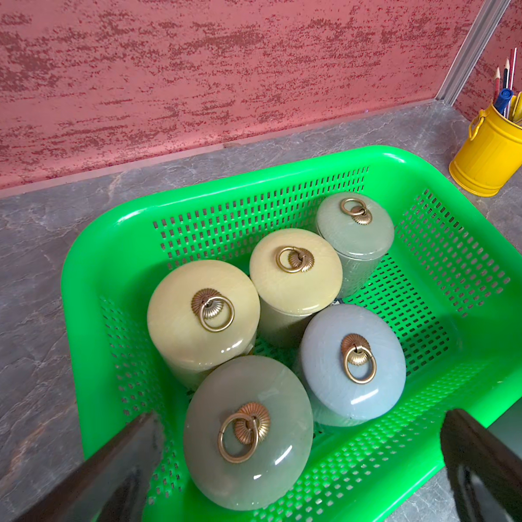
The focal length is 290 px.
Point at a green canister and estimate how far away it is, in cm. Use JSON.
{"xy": [247, 470], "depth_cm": 16.7}
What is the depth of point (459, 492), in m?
0.09
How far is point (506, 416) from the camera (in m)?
0.25
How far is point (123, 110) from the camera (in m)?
0.38
